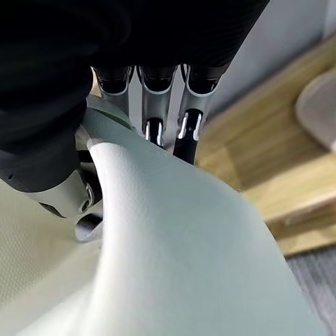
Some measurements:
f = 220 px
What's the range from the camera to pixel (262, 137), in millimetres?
497 millimetres

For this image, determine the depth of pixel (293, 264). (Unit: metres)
0.570 metres

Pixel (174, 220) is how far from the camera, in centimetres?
6.0 centimetres

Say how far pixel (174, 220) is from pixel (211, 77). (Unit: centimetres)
8.0 centimetres

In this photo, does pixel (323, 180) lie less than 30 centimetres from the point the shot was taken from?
No

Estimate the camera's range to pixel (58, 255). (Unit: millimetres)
112 millimetres

